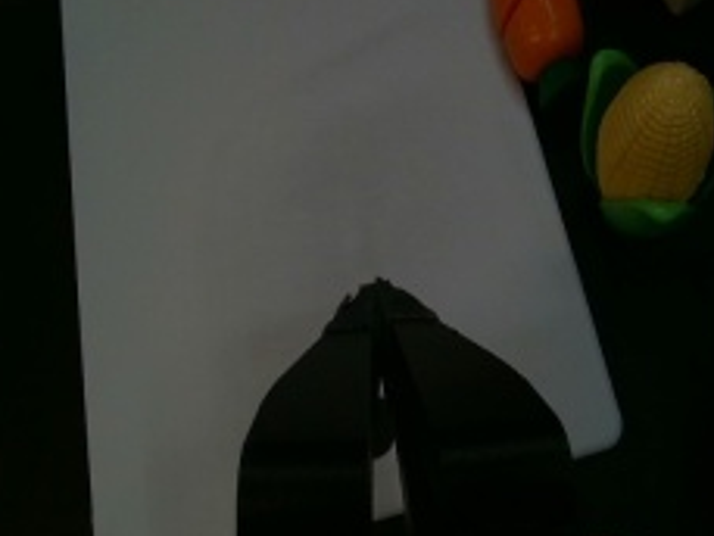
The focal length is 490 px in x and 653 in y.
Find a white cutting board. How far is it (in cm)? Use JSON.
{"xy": [291, 88], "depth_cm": 29.4}
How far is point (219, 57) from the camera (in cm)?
31.3
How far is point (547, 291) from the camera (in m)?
0.23
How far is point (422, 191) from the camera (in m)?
0.26
